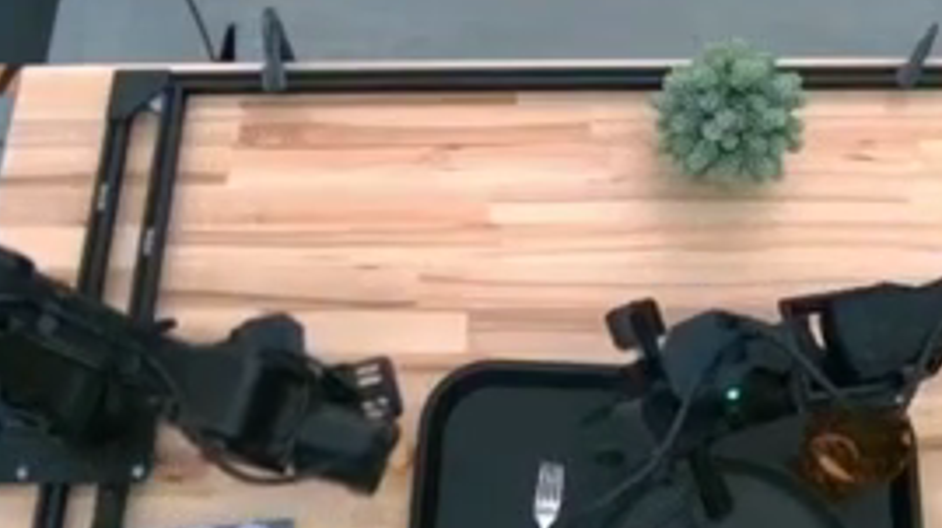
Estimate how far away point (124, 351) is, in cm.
73.6
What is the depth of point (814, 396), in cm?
75.0
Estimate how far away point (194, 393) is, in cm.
76.8
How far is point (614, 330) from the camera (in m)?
0.852
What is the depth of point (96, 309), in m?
0.724
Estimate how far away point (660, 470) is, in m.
0.789
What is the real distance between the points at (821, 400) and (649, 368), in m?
0.157
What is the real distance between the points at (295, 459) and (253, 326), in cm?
15.6
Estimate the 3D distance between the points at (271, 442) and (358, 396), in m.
0.136
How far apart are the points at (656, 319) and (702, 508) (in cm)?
14.7
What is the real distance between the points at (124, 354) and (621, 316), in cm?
35.2
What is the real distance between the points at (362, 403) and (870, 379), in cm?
43.2
